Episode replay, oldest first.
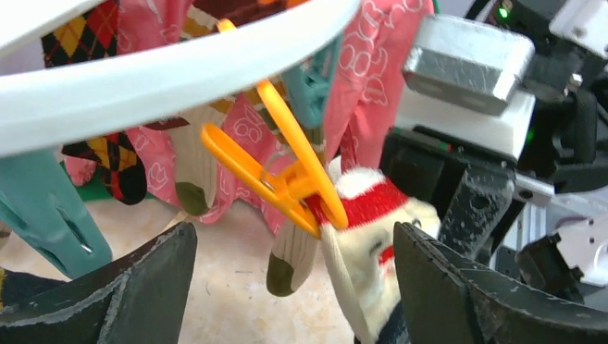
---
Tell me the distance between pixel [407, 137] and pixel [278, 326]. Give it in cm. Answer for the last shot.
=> About 40.4 centimetres
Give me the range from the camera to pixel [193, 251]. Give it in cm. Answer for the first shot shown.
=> About 14.7 centimetres
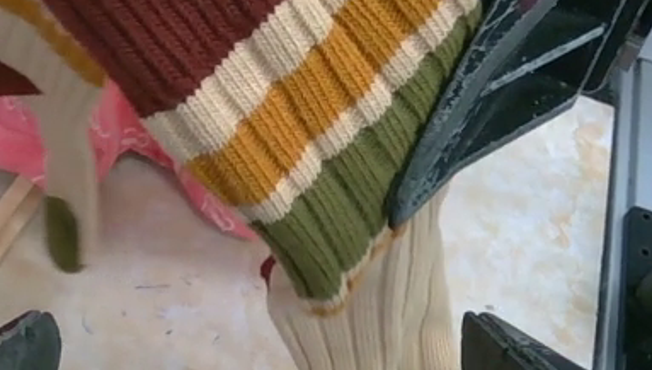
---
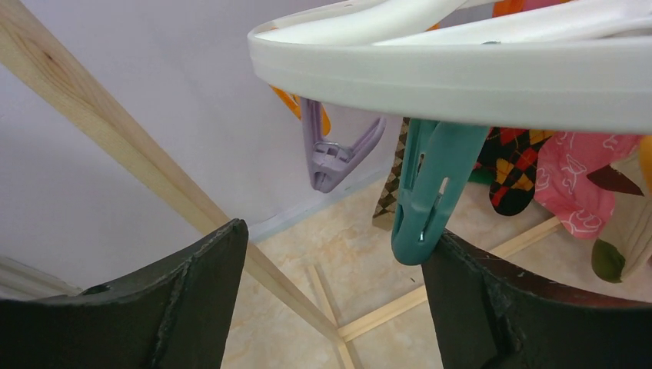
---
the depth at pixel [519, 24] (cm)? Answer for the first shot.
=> About 20.7 centimetres
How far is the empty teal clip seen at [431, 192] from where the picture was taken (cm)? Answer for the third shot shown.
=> About 10.2 centimetres
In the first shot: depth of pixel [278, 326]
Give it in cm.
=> About 52.1 centimetres
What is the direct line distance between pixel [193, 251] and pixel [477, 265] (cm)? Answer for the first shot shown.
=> About 9.6 centimetres
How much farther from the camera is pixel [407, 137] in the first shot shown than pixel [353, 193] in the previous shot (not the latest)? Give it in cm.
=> 3.3 centimetres
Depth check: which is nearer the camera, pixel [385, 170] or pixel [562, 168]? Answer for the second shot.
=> Pixel [385, 170]
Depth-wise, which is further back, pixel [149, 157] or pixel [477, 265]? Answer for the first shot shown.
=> Pixel [149, 157]
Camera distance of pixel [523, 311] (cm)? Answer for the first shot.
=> About 6.9 centimetres
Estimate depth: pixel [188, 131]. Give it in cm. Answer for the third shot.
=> About 50.1 centimetres
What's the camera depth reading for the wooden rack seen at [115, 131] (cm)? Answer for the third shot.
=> About 14.8 centimetres
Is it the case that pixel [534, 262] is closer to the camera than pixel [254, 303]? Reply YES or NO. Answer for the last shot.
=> YES
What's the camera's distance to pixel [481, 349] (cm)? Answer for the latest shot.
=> About 8.6 centimetres
